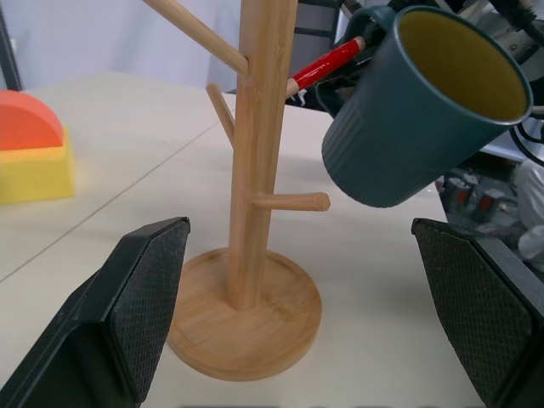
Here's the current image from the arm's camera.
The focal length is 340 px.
Query: Please estimate how far the surface at (243, 65) lies from the surface at (266, 99).
Options: 5 cm | 2 cm
Result: 2 cm
Query: How far off is the surface at (527, 292) from whoever took this picture?
Options: 3 cm | 6 cm
Result: 6 cm
Query: How far apart, point to point, are the surface at (138, 234) and the surface at (42, 208)?
Options: 86 cm | 35 cm | 55 cm
Result: 35 cm
Query: Quick one: the surface at (527, 97) or the surface at (138, 234), which is farther out from the camera?
Options: the surface at (138, 234) | the surface at (527, 97)
Result: the surface at (527, 97)
